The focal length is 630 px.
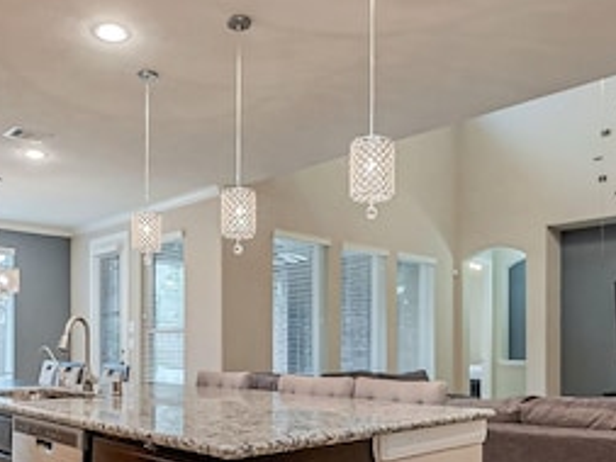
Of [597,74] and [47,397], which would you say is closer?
[47,397]

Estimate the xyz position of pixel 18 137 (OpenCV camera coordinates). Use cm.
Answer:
(-210, -64, 458)

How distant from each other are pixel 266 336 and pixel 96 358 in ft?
9.31

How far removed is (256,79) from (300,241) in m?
3.11

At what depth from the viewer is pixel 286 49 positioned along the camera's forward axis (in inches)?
133

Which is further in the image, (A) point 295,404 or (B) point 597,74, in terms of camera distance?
(B) point 597,74

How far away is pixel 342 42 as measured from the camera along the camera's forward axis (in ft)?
10.9

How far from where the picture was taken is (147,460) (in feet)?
5.37

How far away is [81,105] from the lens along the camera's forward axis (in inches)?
159

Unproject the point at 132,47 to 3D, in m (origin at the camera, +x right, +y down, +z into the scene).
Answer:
(-0.89, -0.88, 3.30)

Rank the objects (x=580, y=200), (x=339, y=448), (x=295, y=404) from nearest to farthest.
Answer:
(x=339, y=448)
(x=295, y=404)
(x=580, y=200)

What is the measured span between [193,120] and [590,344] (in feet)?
18.5

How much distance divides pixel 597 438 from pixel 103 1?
10.3 ft

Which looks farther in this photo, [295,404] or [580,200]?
[580,200]

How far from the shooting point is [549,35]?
10.9 feet

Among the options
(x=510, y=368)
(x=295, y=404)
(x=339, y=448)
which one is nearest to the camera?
(x=339, y=448)

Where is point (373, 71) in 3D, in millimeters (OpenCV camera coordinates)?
(326, -807, 3628)

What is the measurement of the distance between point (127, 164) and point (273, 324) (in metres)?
2.14

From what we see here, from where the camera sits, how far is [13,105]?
13.1ft

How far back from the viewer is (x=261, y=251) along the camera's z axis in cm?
621

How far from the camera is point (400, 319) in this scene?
796 centimetres

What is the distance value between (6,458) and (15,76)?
219cm

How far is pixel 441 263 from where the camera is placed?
8.46m
